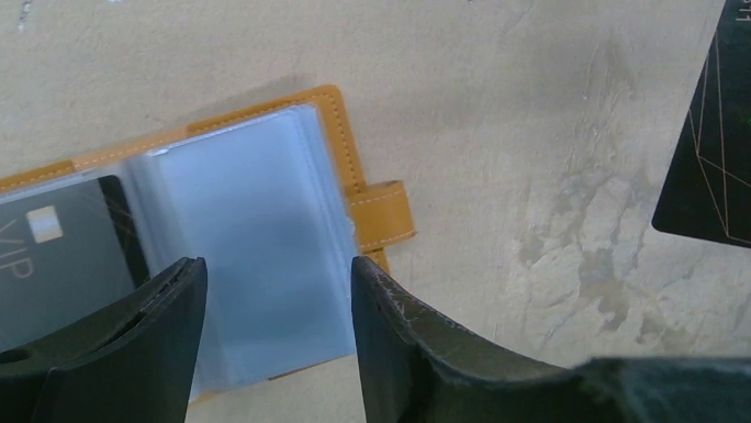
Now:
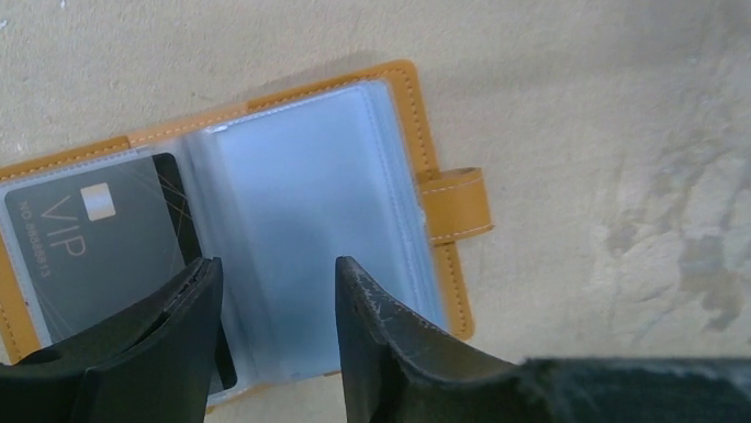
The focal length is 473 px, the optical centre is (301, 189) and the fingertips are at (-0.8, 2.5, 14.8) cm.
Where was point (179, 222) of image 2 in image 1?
[126, 240]
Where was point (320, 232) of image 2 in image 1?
[259, 245]
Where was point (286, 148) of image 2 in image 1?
[228, 168]
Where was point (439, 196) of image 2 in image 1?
[366, 207]
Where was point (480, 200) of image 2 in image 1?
[403, 209]
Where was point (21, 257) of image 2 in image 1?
out of view
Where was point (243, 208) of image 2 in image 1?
[186, 226]
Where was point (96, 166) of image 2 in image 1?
[41, 190]
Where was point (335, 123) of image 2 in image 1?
[268, 144]
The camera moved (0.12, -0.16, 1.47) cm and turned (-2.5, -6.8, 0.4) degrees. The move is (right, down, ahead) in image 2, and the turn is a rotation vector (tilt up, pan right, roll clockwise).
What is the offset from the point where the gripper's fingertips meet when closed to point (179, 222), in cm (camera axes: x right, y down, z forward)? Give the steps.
In image 1: (126, 240)
Lens distortion: small
Corrected for the turn = (126, 240) rotated by (2.5, 6.8, -0.4) degrees = (188, 219)
Shift in x = 188 − 179 = 9 px, too small to triangulate
Depth by eye ≈ 15.5 cm
Right of the camera = (x − centre x) × depth / focal length = (179 − 301) × 15.5 / 473 = -4.0 cm
Down from the camera = (y − centre y) × depth / focal length = (222 − 189) × 15.5 / 473 = 1.1 cm
From the fingertips = (right, down, depth) − fingertips = (-4.0, 1.1, 15.5) − (-0.8, 2.5, 14.8) = (-3.2, -1.4, 0.7) cm
If I closed now, would that point be between the fingertips? no
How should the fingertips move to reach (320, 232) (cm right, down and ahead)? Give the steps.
In image 1: (259, 245)
Lens distortion: small
Corrected for the turn = (259, 245) rotated by (2.5, 6.8, -0.4) degrees = (316, 224)
Shift in y = 224 − 232 = -8 px, too small to triangulate
Depth by eye ≈ 15.5 cm
Right of the camera = (x − centre x) × depth / focal length = (320 − 301) × 15.5 / 473 = 0.6 cm
Down from the camera = (y − centre y) × depth / focal length = (232 − 189) × 15.5 / 473 = 1.4 cm
From the fingertips = (right, down, depth) − fingertips = (0.6, 1.4, 15.5) − (-0.8, 2.5, 14.8) = (1.4, -1.1, 0.7) cm
If I closed now, would that point be between the fingertips? maybe
